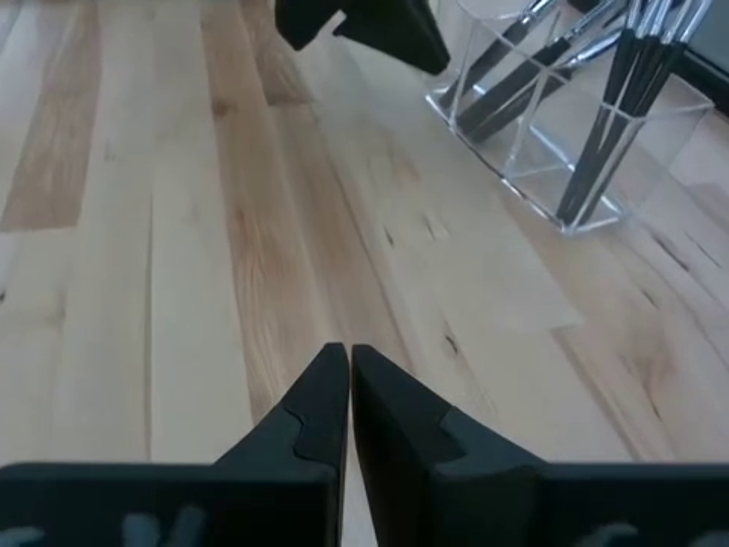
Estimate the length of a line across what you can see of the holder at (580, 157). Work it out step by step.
Real size ≈ 10.8 cm
Edges: (496, 174), (592, 30)
Size in the image = √((592 - 496)² + (174 - 30)²) = 173 px
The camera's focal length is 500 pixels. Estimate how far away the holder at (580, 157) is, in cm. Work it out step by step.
Depth = focal length × real size / size in the image = 500 × 10.8 / 173 = 31.2 cm
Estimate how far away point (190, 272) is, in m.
0.269
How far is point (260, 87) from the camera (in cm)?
39.9
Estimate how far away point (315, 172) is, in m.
0.329
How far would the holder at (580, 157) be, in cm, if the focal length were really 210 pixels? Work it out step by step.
Depth = focal length × real size / size in the image = 210 × 10.8 / 173 = 13.1 cm
